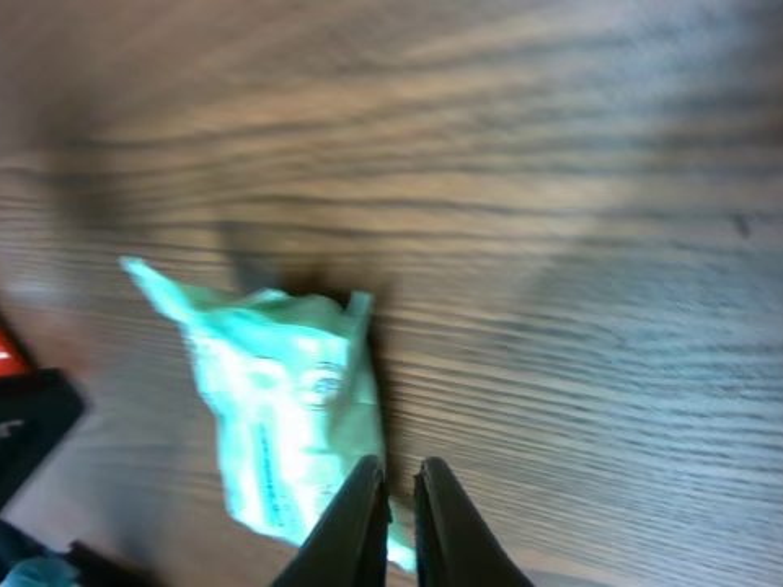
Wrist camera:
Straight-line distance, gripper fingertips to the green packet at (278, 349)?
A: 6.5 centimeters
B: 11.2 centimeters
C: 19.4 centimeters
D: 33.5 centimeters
A: 6.5 centimeters
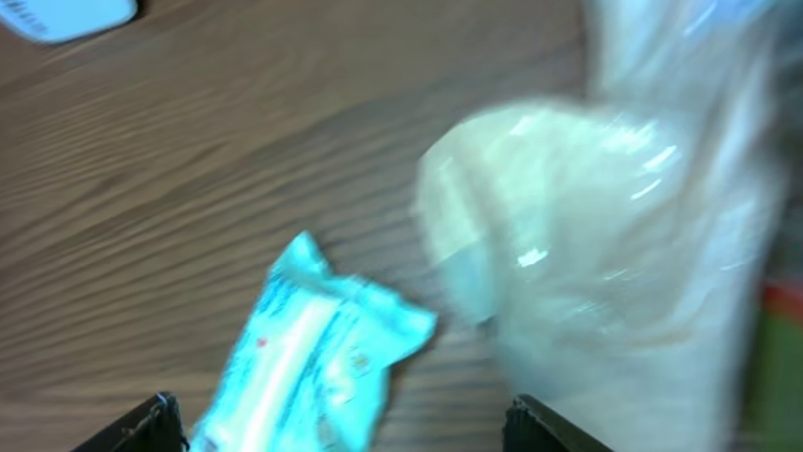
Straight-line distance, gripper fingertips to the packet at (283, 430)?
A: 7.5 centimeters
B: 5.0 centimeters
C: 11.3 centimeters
C: 11.3 centimeters
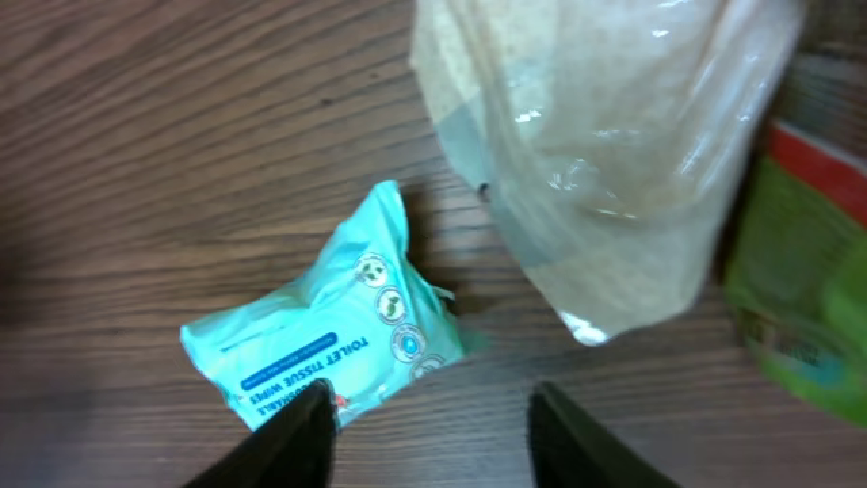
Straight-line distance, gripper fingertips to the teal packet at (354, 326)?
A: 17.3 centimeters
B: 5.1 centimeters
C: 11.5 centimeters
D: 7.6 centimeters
D: 7.6 centimeters
